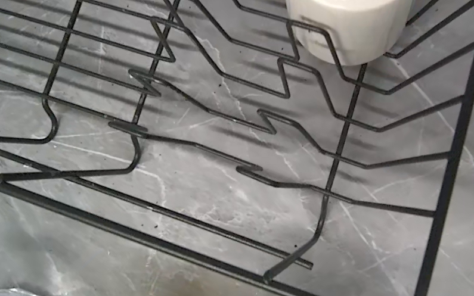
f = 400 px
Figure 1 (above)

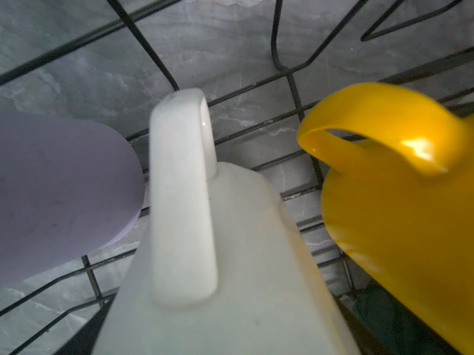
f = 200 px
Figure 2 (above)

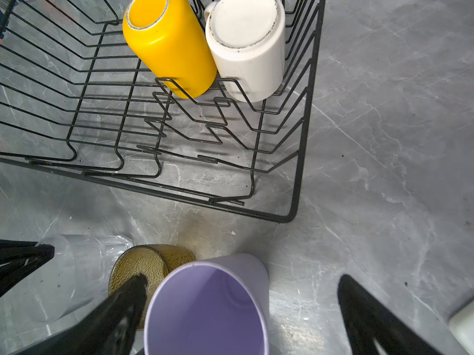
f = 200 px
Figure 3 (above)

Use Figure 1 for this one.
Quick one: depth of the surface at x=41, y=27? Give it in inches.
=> About 14.7 inches.
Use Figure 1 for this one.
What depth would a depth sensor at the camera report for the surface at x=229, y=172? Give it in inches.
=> About 12.1 inches.
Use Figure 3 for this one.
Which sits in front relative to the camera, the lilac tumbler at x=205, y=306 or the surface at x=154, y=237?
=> The lilac tumbler at x=205, y=306.
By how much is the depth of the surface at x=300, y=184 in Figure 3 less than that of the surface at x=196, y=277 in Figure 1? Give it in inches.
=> 6.2 inches.
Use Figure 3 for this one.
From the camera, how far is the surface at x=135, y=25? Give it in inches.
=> About 8.0 inches.
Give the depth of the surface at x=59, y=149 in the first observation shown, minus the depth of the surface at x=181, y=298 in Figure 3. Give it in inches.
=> 7.2 inches.
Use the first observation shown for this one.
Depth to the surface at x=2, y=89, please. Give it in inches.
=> About 14.7 inches.
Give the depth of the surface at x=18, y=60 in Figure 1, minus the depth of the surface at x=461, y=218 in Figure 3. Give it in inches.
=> 6.5 inches.
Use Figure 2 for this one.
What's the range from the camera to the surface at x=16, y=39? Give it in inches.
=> About 6.3 inches.
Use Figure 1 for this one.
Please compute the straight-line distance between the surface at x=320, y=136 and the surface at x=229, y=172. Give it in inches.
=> About 2.9 inches.
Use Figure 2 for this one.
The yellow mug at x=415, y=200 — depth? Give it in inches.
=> About 2.7 inches.
